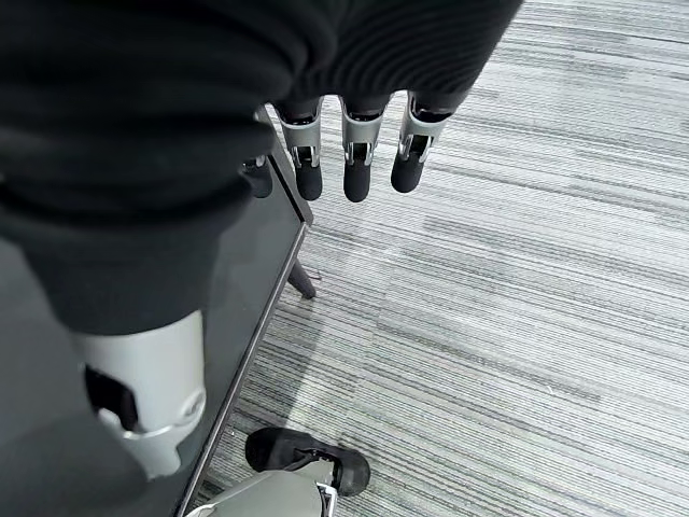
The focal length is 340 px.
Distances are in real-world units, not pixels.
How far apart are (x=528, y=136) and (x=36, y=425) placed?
2.636ft

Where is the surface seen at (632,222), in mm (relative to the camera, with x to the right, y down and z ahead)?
(512, -88, 571)

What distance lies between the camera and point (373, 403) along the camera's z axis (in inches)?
21.80

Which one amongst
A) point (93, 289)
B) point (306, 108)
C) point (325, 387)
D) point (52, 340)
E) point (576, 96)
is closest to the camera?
point (93, 289)

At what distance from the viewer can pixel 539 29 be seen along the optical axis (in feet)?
2.435

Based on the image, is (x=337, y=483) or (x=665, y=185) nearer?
(x=337, y=483)

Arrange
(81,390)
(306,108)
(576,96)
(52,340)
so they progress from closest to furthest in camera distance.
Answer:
1. (306,108)
2. (52,340)
3. (81,390)
4. (576,96)

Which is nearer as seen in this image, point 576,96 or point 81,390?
point 81,390

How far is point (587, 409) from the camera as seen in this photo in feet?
1.627

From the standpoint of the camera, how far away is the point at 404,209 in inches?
26.19

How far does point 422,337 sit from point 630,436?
30.8cm

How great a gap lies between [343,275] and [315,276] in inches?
2.15

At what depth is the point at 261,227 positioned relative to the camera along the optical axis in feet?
0.983

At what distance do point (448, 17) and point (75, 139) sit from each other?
6.8 centimetres

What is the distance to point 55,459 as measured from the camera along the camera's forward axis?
0.570 ft

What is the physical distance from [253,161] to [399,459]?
0.520 metres

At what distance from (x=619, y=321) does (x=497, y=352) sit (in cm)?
18.7

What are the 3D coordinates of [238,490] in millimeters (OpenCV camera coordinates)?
(-76, 184, 292)

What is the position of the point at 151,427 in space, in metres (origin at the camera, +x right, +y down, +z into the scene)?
(-0.041, 0.035, 0.079)

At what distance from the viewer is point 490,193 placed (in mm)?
641

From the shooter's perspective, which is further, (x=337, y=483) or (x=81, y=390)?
(x=337, y=483)

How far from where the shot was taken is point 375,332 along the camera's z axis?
0.592 meters

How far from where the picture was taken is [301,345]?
60.9cm
